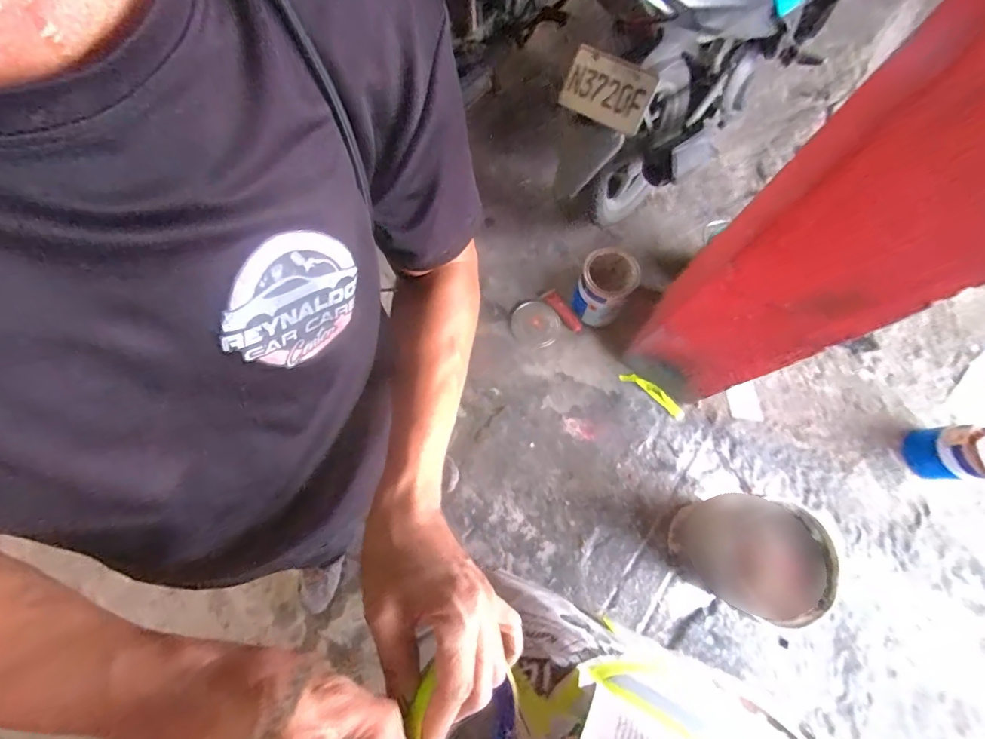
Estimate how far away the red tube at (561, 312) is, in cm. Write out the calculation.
Opposite edges: (545, 292), (581, 331)
Real span ≈ 18.0 cm
Span in pixels = sqrt((581 - 545)^2 + (331 - 292)^2) = 53 px
Focal length ≈ 450 px
Distance = focal length * real span / span in pixels = 450 * 18.0 / 53 = 152.8 cm
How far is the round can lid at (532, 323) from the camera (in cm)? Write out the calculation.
Opposite edges: (509, 323), (561, 323)
Real span ≈ 17.2 cm
Span in pixels = 561 - 509 = 52 px
Distance = focal length * real span / span in pixels = 450 * 17.2 / 52 = 148.8 cm
